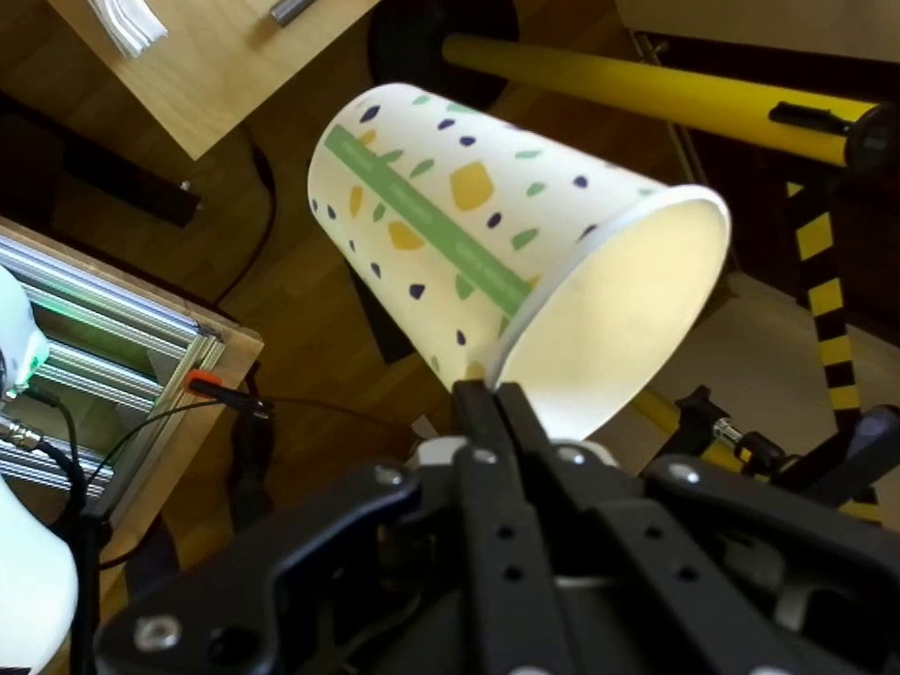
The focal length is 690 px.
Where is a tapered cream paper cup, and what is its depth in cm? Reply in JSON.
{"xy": [537, 261], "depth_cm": 15.4}
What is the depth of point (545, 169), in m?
0.170
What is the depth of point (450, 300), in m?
0.172
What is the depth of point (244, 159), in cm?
148.0
